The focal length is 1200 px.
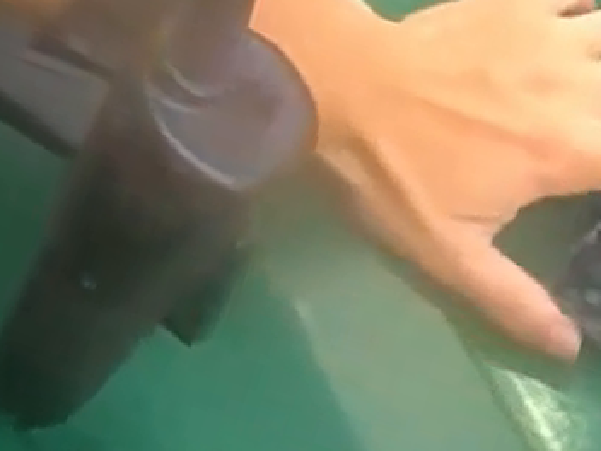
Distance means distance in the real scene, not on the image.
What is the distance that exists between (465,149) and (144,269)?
0.560 feet

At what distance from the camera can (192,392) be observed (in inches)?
16.82

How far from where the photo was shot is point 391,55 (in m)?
0.429

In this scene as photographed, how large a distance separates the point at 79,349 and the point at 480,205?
0.527 ft

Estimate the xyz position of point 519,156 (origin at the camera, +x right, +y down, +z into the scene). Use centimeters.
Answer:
(7.6, -2.4, 41.7)

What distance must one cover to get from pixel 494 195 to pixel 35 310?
0.174 meters

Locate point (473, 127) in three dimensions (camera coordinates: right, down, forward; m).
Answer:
(0.060, -0.034, 0.419)

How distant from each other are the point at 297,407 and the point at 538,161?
120mm

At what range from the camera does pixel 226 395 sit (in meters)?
0.424

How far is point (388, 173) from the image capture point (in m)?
0.424

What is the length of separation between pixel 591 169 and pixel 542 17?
0.060 meters

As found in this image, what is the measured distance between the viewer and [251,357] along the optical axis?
43.0 centimetres

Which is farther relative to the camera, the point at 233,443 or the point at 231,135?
the point at 233,443

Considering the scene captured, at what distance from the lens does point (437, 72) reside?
1.393 ft

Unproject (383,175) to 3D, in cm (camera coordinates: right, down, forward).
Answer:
(2.9, -1.8, 42.5)

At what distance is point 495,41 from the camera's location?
427 mm

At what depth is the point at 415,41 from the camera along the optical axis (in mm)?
432

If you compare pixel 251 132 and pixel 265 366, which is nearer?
pixel 251 132

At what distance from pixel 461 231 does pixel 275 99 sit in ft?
0.679

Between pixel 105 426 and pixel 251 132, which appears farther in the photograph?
pixel 105 426

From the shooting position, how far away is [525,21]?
17.05 inches
